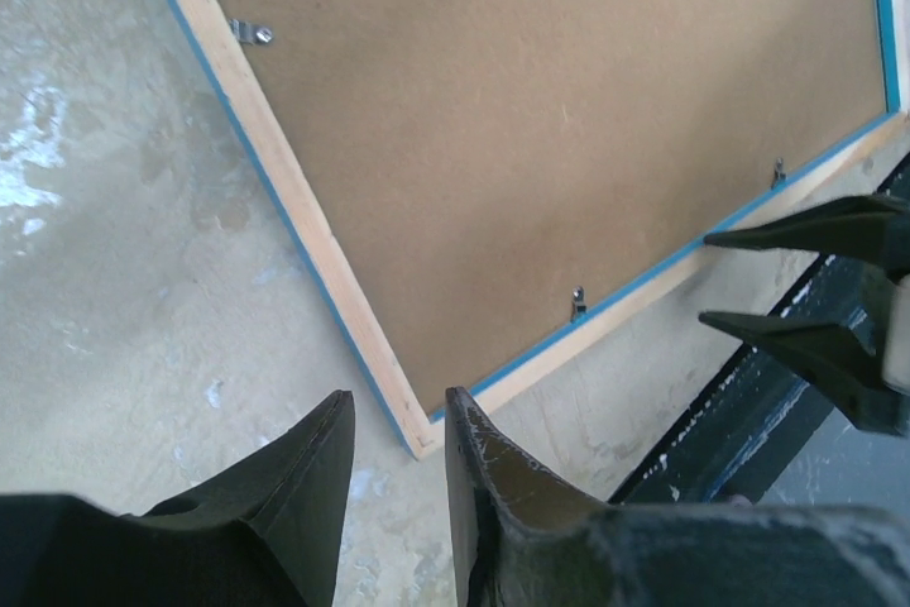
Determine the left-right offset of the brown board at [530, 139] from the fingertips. Right 6.2 centimetres.
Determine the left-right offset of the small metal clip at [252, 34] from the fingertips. Left 6.7 centimetres.
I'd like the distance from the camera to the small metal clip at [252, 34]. 22.8 centimetres.
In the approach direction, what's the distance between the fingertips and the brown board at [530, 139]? 17.9 centimetres.
